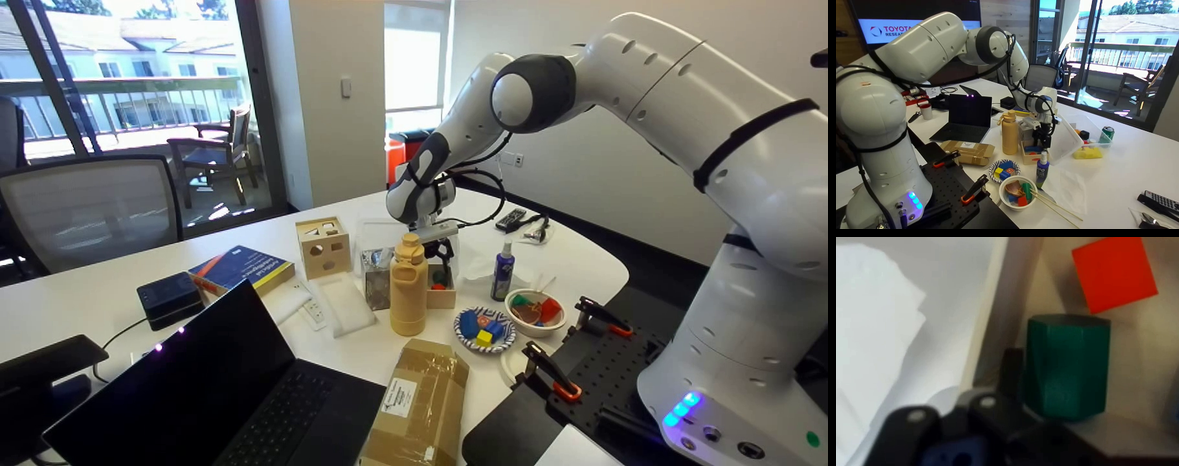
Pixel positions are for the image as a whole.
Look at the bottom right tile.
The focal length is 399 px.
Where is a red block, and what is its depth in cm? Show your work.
Pixel: (1115, 270)
Edges: (1080, 282), (1148, 260)
Apparent size = sqrt((1148 - 1080)^2 + (282 - 260)^2) = 71 px
Actual size: about 3.1 cm
Distance from the camera = focal length * actual size / apparent size = 399 * 3.1 / 71 = 17.4 cm
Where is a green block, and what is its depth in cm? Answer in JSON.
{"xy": [1066, 367], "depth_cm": 17.1}
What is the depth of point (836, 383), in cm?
24.2
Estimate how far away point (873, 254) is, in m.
0.230
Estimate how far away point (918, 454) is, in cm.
9.5
